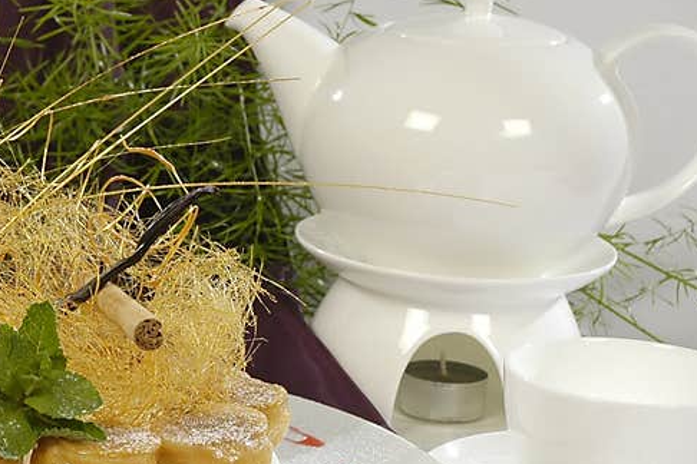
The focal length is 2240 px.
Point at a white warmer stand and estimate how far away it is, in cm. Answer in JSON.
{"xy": [438, 322], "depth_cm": 98.0}
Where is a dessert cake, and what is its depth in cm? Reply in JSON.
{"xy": [39, 395], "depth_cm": 76.0}
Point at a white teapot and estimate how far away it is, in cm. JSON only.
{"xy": [468, 132], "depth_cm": 94.2}
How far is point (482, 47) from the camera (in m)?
0.954
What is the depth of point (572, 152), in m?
0.951
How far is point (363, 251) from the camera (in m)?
1.001
